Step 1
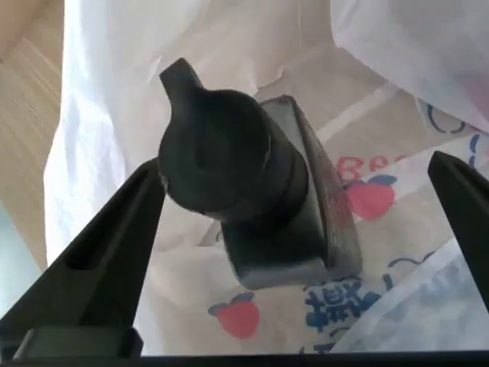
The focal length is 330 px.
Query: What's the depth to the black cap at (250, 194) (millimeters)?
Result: roughly 75 mm
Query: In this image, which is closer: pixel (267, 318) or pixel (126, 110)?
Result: pixel (126, 110)
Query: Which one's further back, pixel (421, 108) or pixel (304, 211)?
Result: pixel (421, 108)
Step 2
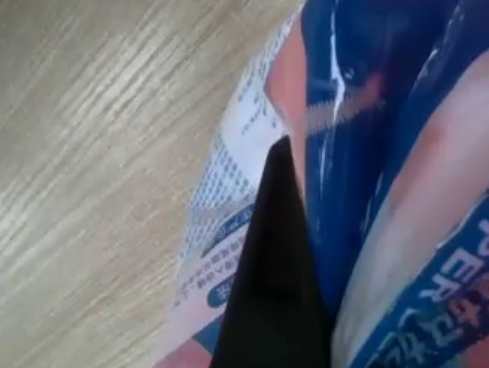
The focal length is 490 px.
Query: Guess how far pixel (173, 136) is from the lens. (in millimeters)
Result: roughly 198 mm
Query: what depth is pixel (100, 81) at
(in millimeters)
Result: roughly 198 mm
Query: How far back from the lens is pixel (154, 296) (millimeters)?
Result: roughly 229 mm
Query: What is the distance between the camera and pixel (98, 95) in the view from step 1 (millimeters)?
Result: roughly 105 mm
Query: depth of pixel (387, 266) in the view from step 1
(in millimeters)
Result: roughly 174 mm
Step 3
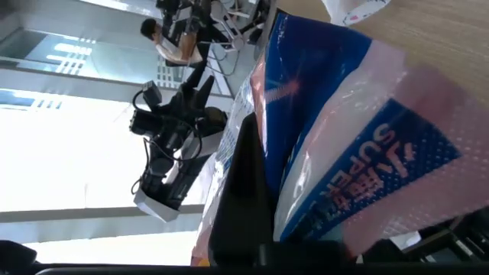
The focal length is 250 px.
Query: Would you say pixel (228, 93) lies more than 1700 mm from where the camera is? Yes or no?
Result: yes
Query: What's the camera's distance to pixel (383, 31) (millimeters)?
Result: roughly 439 mm
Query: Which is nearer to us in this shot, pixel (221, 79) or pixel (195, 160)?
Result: pixel (195, 160)
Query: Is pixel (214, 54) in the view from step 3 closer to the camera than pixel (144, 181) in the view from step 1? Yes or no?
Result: no
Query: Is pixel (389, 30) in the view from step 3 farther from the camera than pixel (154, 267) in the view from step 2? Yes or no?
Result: yes
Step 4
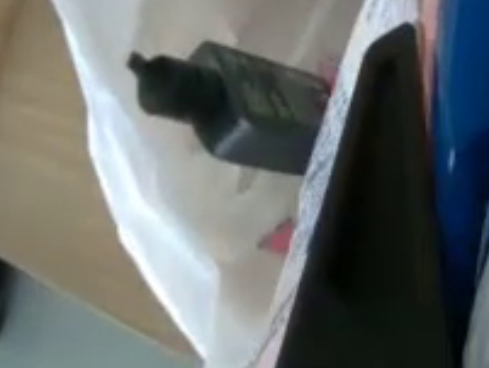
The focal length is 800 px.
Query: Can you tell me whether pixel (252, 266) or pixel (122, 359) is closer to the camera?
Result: pixel (252, 266)
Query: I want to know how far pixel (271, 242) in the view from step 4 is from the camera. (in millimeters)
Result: roughly 508 mm
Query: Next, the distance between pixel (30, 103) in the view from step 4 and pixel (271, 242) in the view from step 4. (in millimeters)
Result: roughly 333 mm
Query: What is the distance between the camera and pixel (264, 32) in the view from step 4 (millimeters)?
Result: roughly 543 mm
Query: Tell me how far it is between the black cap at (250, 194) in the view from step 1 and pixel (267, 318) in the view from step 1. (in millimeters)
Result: roughly 141 mm
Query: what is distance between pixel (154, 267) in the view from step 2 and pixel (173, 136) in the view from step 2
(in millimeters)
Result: roughly 63 mm
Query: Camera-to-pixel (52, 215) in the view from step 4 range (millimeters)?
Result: roughly 693 mm
